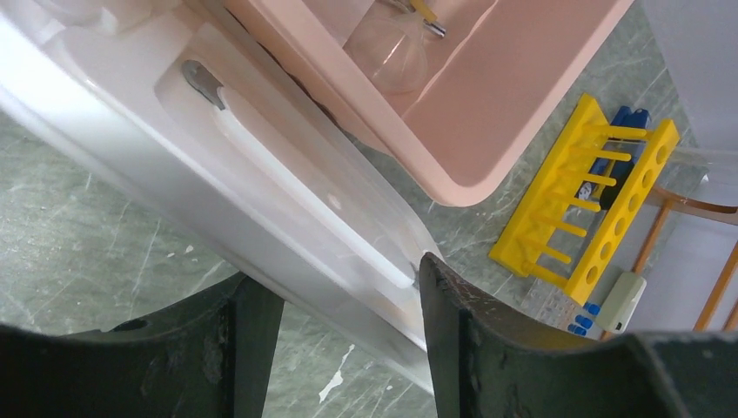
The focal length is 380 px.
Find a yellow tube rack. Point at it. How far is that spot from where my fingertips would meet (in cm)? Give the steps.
Where the fingertips would meet: at (352, 255), depth ≈ 14.9 cm
Yellow tube rack: at (521, 246), depth ≈ 46.6 cm
Ahead = object depth - fingertip depth = 46.6 - 14.9 = 31.7 cm
Right of the fingertips ≈ 19.7 cm
Down from the fingertips ≈ 2.5 cm
Straight-line distance = sqrt(ahead^2 + right^2 + down^2) = sqrt(31.7^2 + 19.7^2 + 2.5^2) = 37.4 cm
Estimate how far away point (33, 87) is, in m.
0.073
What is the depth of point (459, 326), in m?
0.084
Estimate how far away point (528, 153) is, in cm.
44.7
